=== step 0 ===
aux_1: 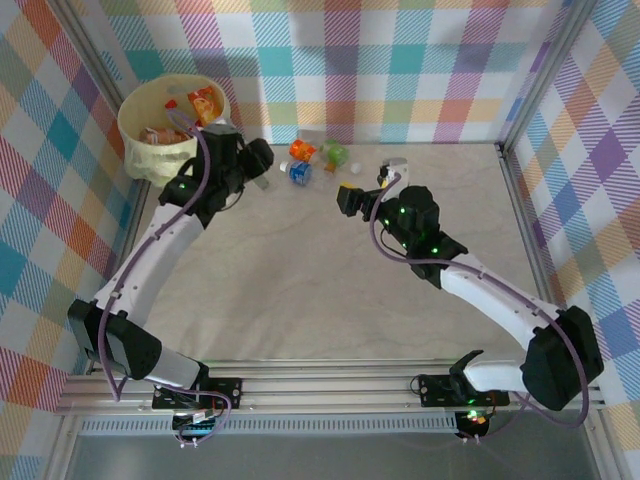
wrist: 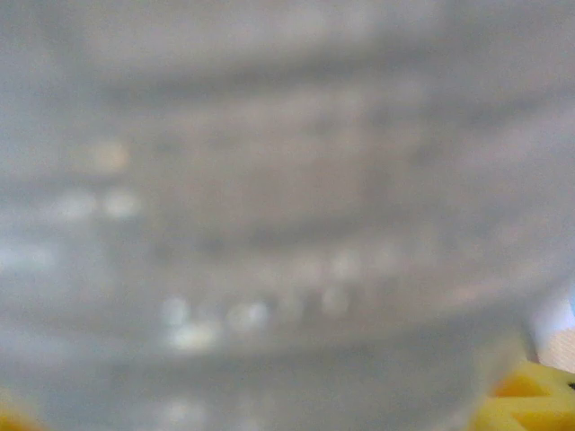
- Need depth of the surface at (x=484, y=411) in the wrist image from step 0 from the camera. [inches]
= 2.2
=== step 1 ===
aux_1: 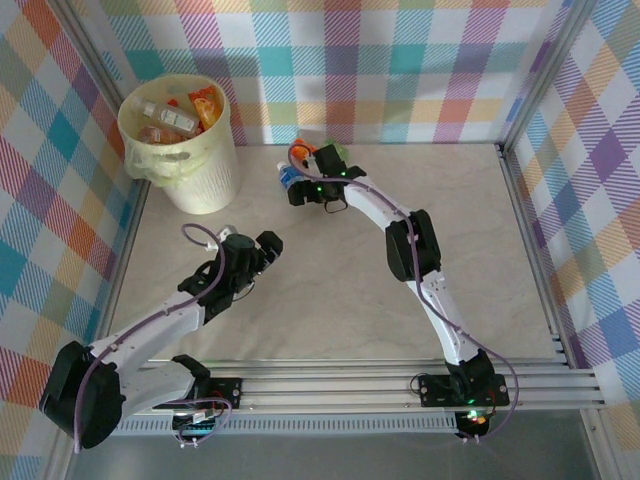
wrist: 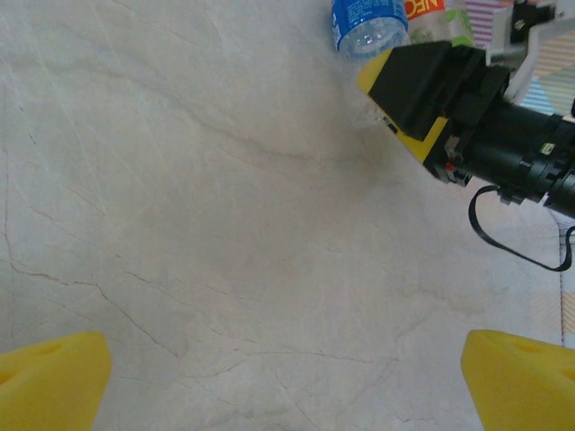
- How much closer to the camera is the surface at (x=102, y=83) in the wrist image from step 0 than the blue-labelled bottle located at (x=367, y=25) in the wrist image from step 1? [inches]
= 4.7
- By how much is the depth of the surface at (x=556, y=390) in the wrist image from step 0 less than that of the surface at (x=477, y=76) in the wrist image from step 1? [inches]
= 6.3
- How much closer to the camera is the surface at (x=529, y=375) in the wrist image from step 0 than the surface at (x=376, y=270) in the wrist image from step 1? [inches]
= 10.0
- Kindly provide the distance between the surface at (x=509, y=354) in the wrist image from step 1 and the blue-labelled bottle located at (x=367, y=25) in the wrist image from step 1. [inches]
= 11.6
